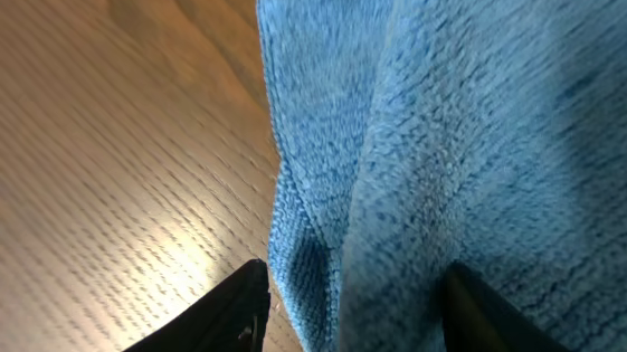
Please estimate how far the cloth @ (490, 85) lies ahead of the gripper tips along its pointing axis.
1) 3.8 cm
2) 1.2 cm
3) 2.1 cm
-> 1
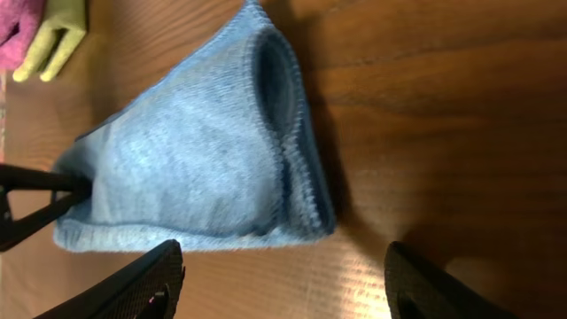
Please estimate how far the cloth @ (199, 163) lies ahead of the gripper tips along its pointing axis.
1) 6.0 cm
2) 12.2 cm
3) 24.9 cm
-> 1
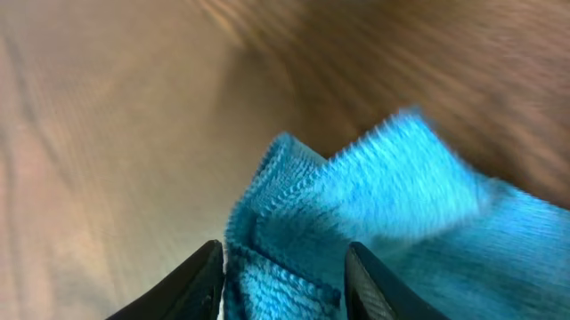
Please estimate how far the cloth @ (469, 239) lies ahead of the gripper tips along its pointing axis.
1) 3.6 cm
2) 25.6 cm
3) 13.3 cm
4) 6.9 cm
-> 1
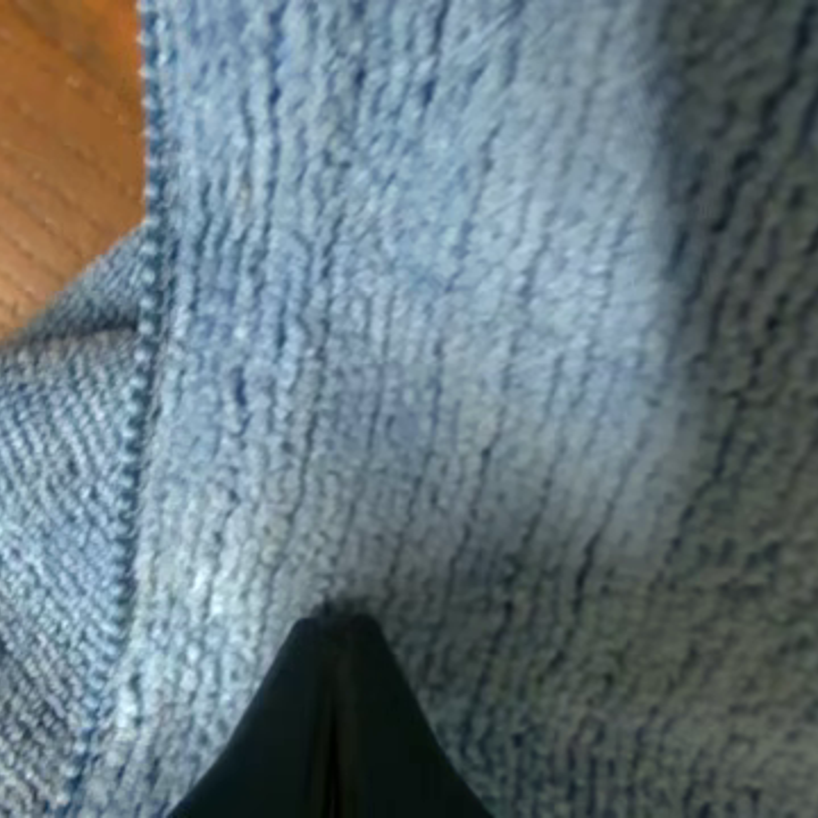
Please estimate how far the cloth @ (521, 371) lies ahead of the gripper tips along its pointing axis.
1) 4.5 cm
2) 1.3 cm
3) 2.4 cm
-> 2
